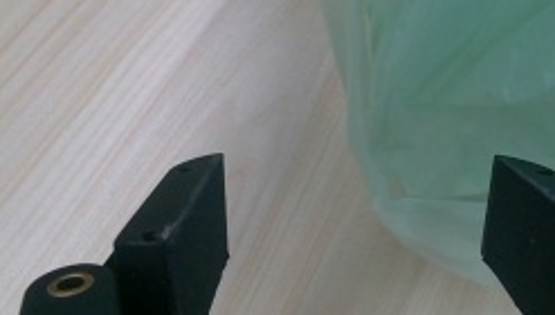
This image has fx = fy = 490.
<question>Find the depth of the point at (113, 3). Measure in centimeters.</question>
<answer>Estimated at 25.8 cm.</answer>
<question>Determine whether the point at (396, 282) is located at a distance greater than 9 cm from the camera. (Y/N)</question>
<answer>Y</answer>
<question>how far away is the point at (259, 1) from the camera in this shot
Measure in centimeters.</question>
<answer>Maybe 25.4 cm.</answer>
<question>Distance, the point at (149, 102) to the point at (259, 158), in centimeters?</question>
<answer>About 6.0 cm, straight-line.</answer>
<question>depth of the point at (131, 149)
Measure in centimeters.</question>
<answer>Estimated at 22.5 cm.</answer>
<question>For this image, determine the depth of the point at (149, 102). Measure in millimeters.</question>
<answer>The depth is 234 mm.</answer>
